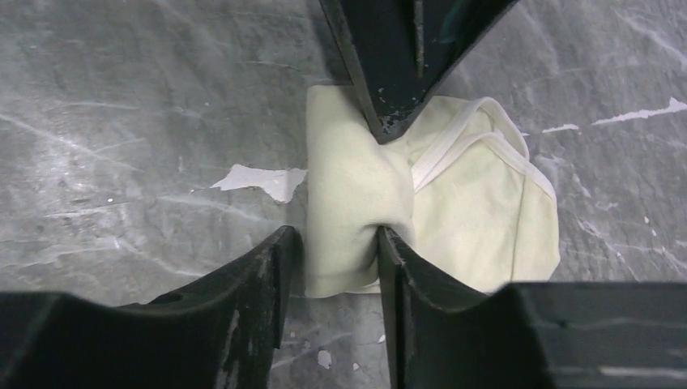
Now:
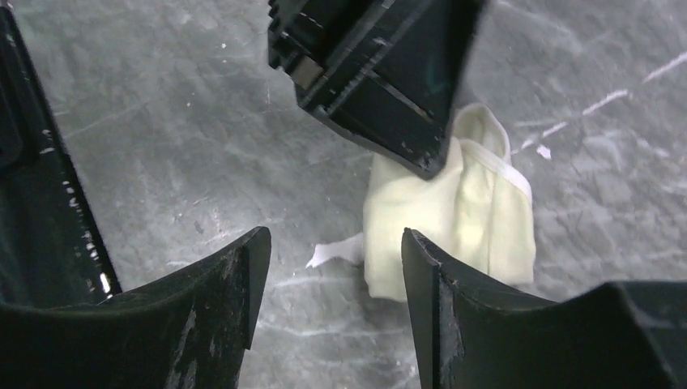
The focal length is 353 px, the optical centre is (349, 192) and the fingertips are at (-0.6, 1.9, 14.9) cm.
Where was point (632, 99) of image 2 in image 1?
[580, 135]
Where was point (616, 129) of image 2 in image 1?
[561, 157]
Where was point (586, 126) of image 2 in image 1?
[541, 144]
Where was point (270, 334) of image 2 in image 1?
[130, 261]
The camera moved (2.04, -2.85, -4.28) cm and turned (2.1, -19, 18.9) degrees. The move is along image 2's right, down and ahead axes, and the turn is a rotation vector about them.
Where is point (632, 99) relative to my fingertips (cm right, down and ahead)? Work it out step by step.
Match in image 1: (580, 135)
Lens distortion: small
Without the rotation = (580, 135) rotated by (-2.1, 19, -18.9) degrees = (751, 13)
Shift in x = 751 - 632 = 119 px
Pixels from centre = 751 - 349 = 402 px
Depth = (focal length · move right - pixels from centre · move ahead) / shift = (353 · 2.04 - 402 · (-4.28)) / 119 = (720.12 - (-1720.56)) / 119 = 2440.68 / 119 = 20.5 cm
Right of the camera ≈ 16.7 cm
Down from the camera ≈ -5.5 cm
Offset = (right, down, depth) - fingertips = (16.7, -5.5, 20.5) - (-0.6, 1.9, 14.9) = (17.3, -7.4, 5.6) cm
Between the fingers? no
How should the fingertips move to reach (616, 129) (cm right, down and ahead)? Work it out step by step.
Match in image 1: (561, 157)
Lens distortion: small
Without the rotation = (561, 157) rotated by (-2.1, 19, -18.9) degrees = (732, 51)
Shift in x = 732 - 616 = 116 px
Pixels from centre = 732 - 349 = 383 px
Depth = (focal length · move right - pixels from centre · move ahead) / shift = (353 · 2.04 - 383 · (-4.28)) / 116 = (720.12 - (-1639.24)) / 116 = 2359.36 / 116 = 20.3 cm
Right of the camera ≈ 15.5 cm
Down from the camera ≈ -3.7 cm
Offset = (right, down, depth) - fingertips = (15.5, -3.7, 20.3) - (-0.6, 1.9, 14.9) = (16.1, -5.6, 5.4) cm
Between the fingers? no
